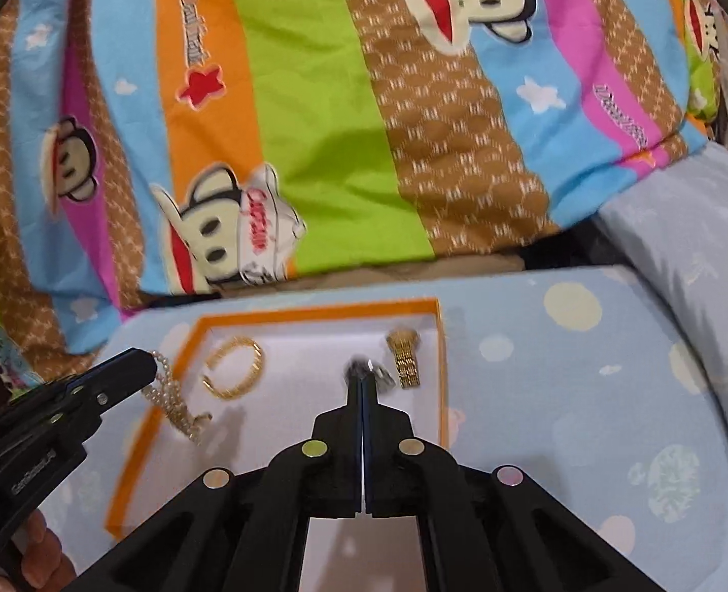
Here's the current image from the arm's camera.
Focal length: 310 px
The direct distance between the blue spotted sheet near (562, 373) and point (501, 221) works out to 17 centimeters.
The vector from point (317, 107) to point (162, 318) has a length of 32 centimeters.
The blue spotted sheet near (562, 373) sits 17 centimeters from the camera.
